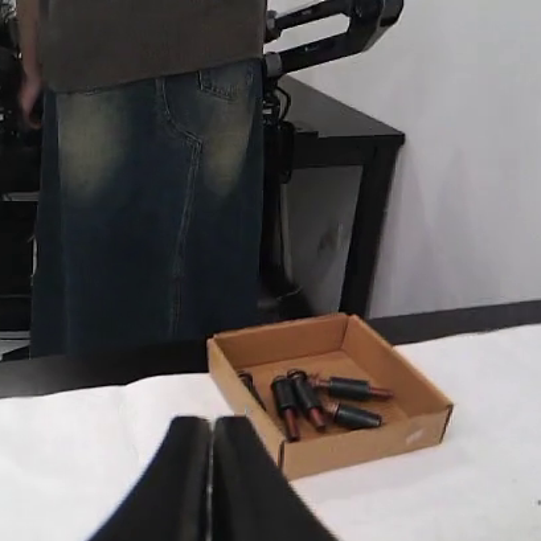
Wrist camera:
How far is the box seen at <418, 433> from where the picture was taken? 20.3 inches.
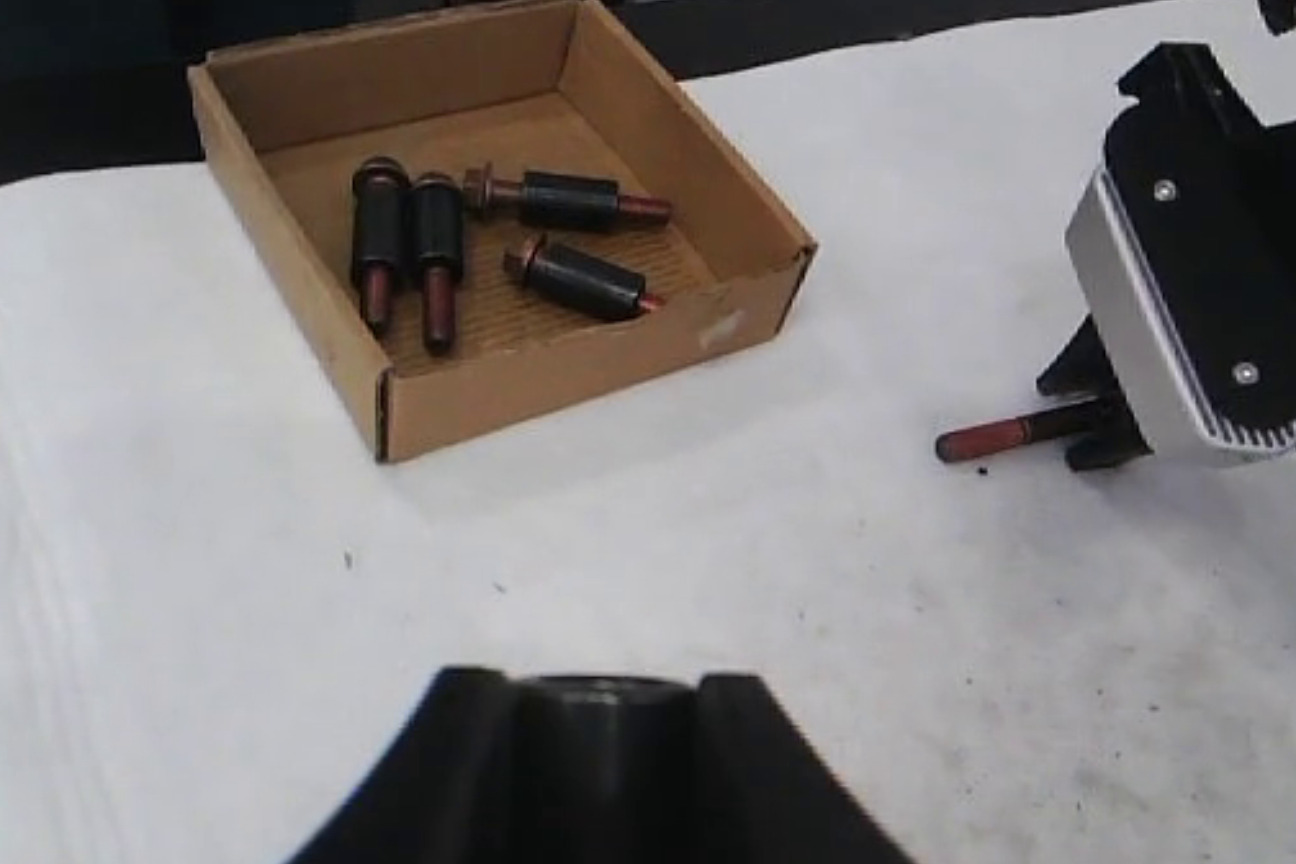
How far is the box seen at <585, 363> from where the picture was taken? 15.1 inches.
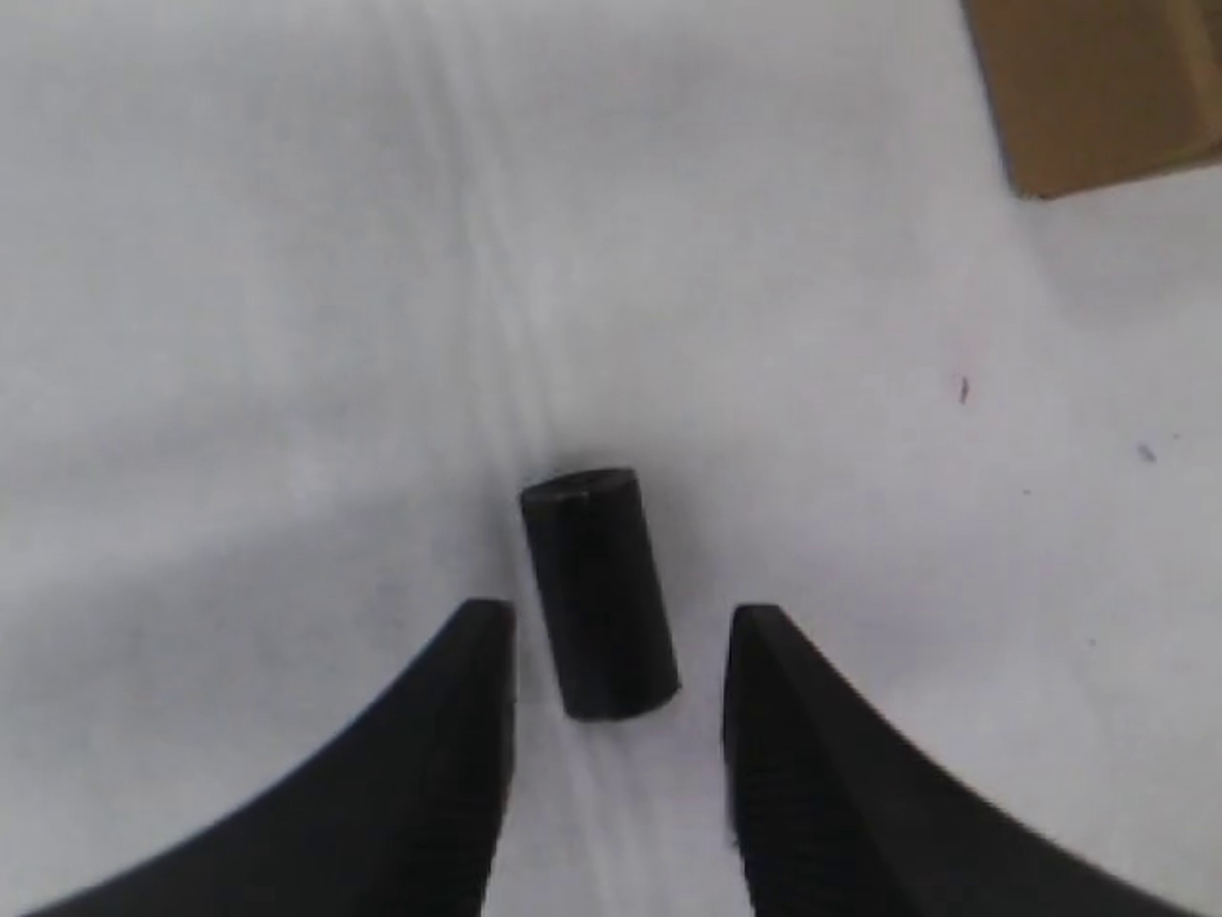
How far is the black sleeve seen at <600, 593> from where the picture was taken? 5.1 inches.
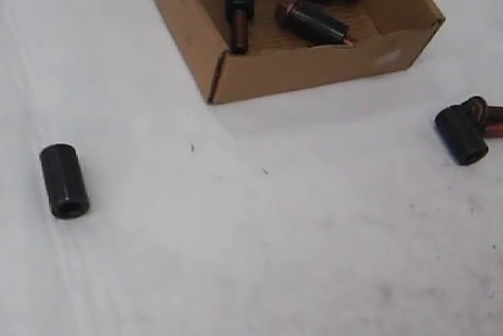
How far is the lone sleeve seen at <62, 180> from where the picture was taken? 11.1 inches.
